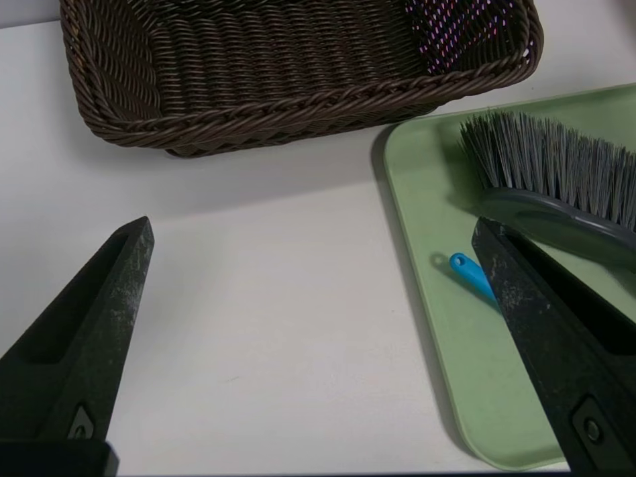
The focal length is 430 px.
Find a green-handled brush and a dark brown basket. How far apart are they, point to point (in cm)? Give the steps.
Green-handled brush: at (572, 188), depth ≈ 30.6 cm
Dark brown basket: at (208, 76), depth ≈ 36.7 cm
Gap across the image ≈ 28.9 cm
Depth gap = 36.7 - 30.6 = 6.1 cm
Straight-line distance = √(gap across the image² + depth gap²) = √(28.9² + 6.1²) = 29.5 cm
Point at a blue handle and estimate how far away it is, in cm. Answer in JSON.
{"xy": [465, 267], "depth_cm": 31.3}
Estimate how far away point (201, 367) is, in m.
0.312
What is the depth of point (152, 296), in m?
0.327
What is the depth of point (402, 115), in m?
0.350
